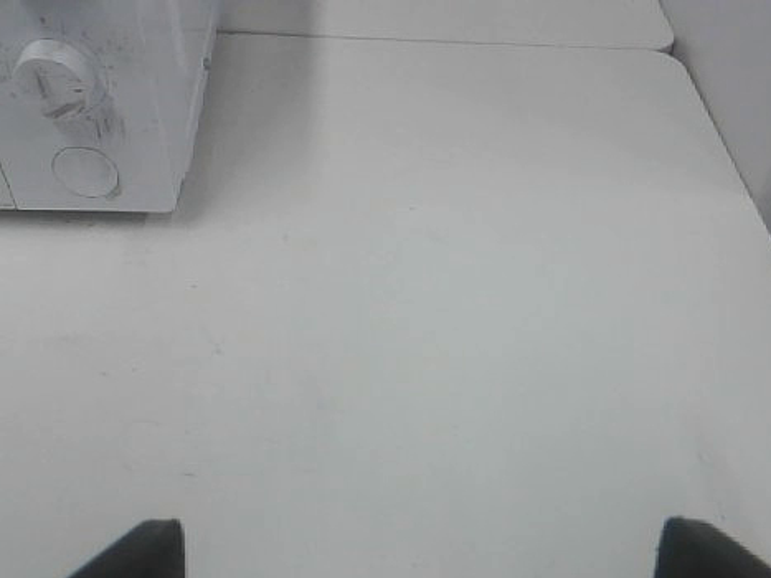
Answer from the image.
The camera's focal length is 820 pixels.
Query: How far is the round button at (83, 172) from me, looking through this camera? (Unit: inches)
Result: Around 18.8 inches.
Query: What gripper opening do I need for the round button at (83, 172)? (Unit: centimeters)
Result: Around 3.6 centimeters.
